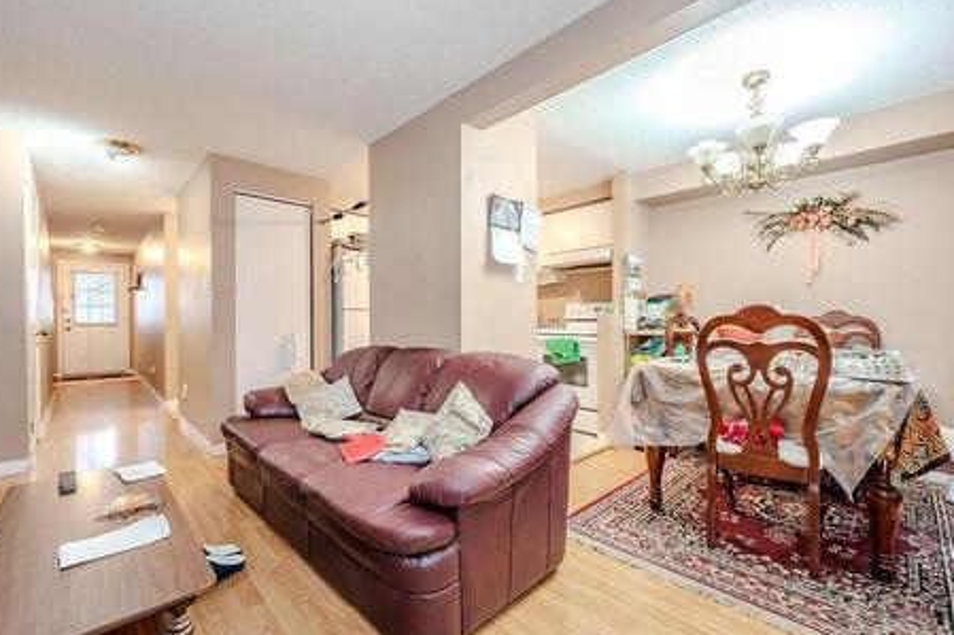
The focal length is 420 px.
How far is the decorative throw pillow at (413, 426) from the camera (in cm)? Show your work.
Edge pixels: (386, 445), (435, 414)
Physical span ≈ 28.3 cm
Span in pixels = √((435 - 386)² + (445 - 414)²) = 58 px
Distance from the camera = focal length × physical span / span in pixels = 420 × 28.3 / 58 = 204.9 cm
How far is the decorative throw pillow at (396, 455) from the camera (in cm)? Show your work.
Edge pixels: (369, 459), (431, 458)
Physical span ≈ 27.5 cm
Span in pixels = √((431 - 369)² + (459 - 458)²) = 62 px
Distance from the camera = focal length × physical span / span in pixels = 420 × 27.5 / 62 = 186.3 cm
